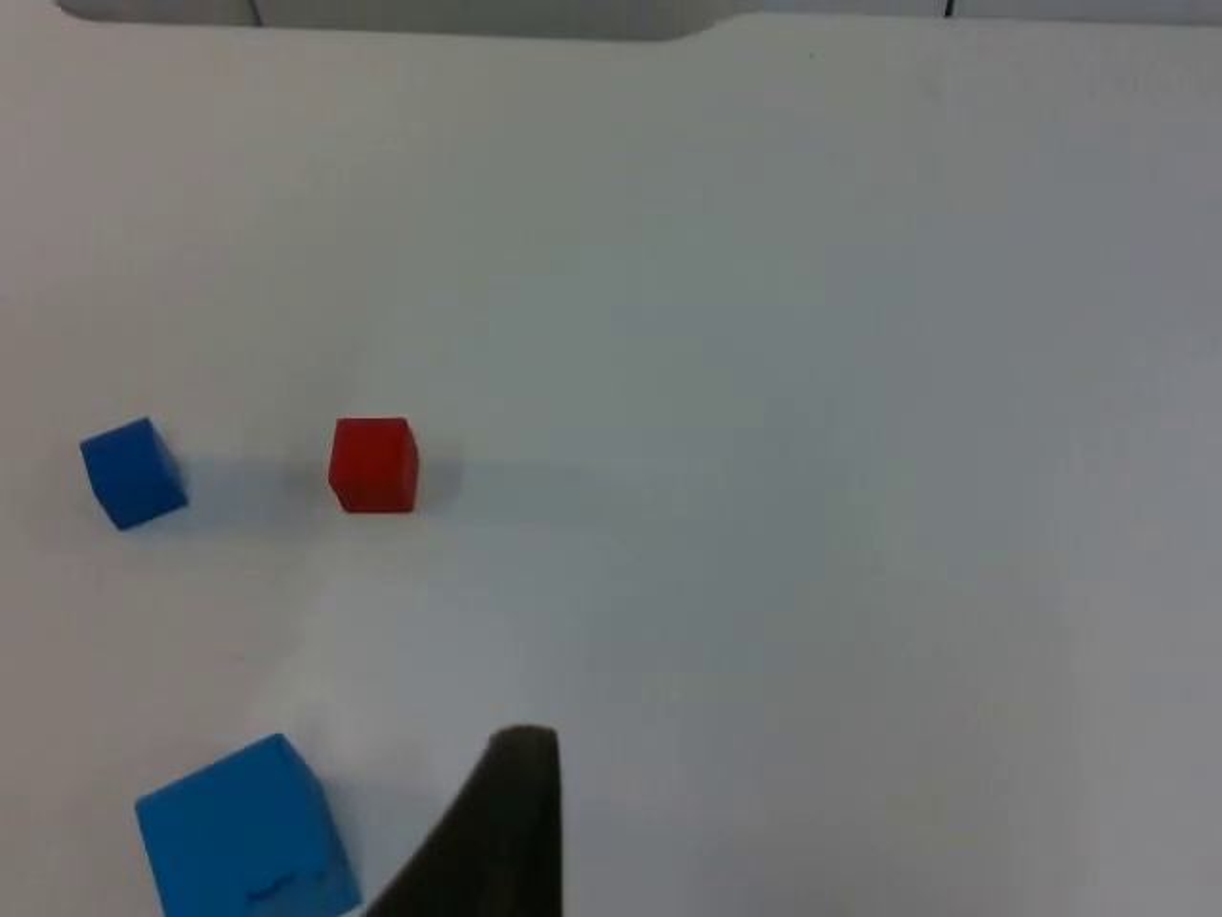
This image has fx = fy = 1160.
Jaw opening for the small red cube at pixel [375, 459]? Use centimetres. Round it.

3

